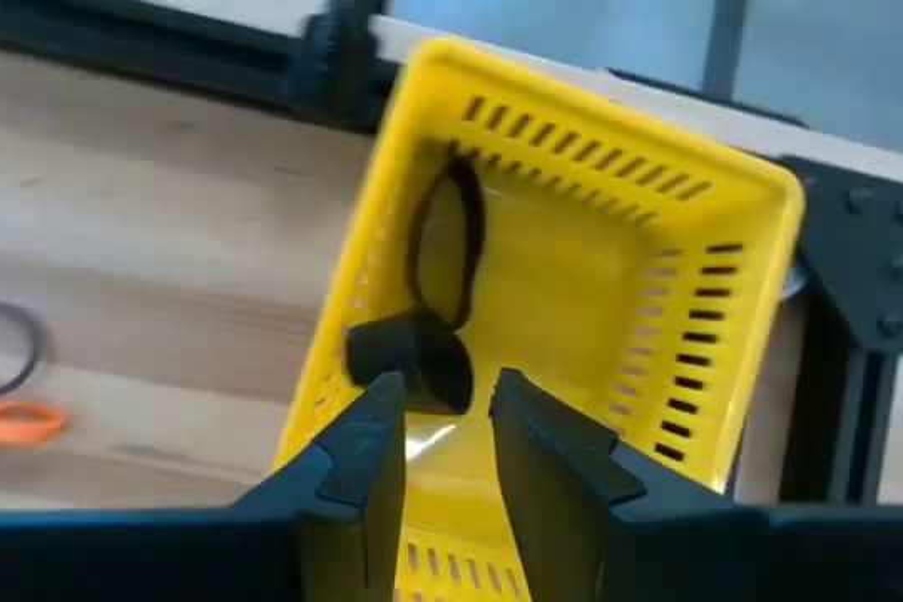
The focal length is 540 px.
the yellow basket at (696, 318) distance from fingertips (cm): 10
